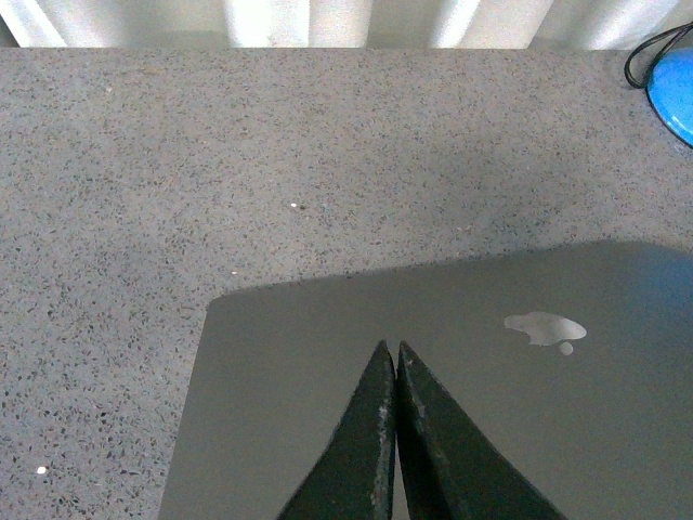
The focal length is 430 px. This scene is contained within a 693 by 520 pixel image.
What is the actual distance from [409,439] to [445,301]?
20.6 centimetres

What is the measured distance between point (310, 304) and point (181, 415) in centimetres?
9.5

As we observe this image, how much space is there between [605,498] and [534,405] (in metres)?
0.058

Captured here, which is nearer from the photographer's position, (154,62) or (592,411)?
(592,411)

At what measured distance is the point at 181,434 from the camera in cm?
23.0

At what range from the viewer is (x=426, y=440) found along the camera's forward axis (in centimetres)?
7.0

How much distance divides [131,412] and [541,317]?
25.5cm

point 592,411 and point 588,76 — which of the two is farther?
point 588,76

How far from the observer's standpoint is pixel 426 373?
0.086 m

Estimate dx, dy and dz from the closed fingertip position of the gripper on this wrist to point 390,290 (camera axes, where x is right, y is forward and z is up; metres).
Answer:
(0.020, 0.176, 0.006)

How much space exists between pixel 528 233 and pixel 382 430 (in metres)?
0.290

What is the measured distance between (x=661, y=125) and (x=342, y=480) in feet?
1.548

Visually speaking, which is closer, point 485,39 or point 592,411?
point 592,411

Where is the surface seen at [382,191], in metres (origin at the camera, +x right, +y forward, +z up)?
(0.028, 0.322, 0.056)

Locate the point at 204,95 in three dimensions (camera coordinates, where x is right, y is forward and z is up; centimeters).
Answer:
(-11.2, 34.1, 13.6)

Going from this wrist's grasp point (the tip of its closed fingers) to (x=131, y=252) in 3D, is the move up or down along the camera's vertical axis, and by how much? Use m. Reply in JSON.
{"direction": "up", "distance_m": 0.030}

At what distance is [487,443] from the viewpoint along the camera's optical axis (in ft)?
0.225

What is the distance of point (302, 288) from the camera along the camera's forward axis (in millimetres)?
273

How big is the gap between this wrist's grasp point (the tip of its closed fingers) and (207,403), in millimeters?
168

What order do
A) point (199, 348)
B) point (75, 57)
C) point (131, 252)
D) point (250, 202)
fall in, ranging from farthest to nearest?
point (75, 57) > point (250, 202) > point (131, 252) > point (199, 348)

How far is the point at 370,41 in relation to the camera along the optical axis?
39.4cm

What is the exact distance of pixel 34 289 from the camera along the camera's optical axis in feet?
0.840

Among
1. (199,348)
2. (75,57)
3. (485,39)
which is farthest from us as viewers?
(485,39)

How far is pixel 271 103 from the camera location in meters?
0.346

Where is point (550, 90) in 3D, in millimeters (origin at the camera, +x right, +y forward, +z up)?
(189, 395, 163)

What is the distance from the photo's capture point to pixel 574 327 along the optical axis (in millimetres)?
281

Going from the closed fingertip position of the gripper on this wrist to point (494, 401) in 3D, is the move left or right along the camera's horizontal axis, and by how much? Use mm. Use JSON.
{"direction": "right", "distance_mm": 78}
